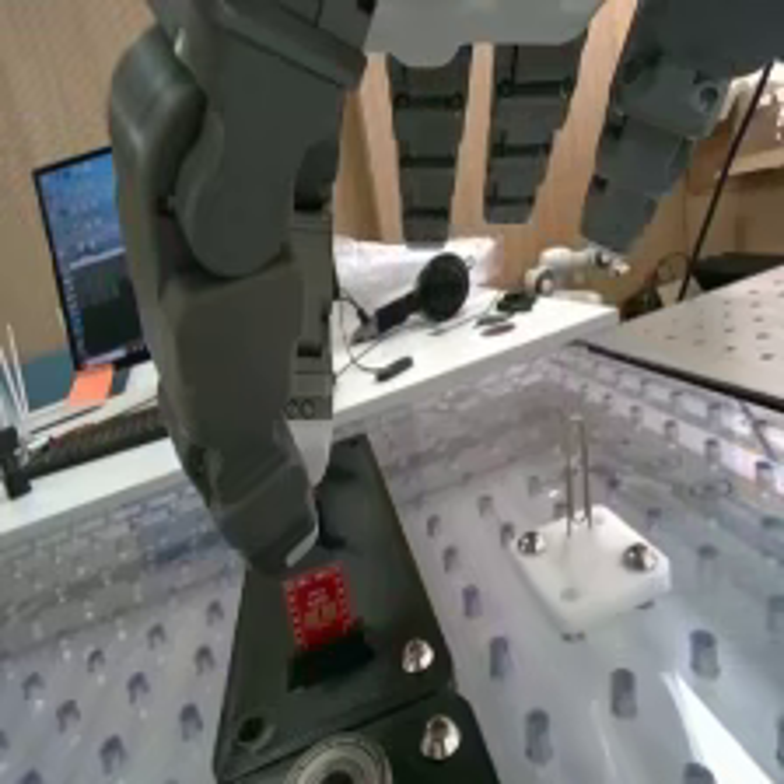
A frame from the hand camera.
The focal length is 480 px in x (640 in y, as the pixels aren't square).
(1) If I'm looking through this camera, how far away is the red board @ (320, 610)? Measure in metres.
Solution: The camera is 0.149 metres from the red board @ (320, 610).
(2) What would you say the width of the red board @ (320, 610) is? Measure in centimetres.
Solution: I'd estimate 1.7 centimetres.
